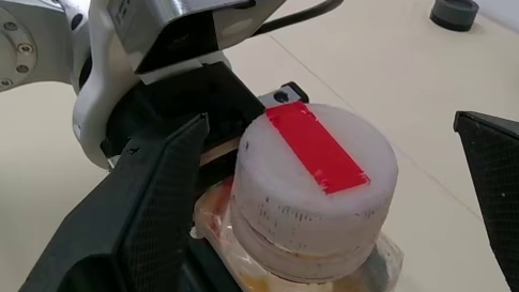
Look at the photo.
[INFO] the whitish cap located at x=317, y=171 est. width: 1.5 inches
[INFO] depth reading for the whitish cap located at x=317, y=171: 3.8 inches
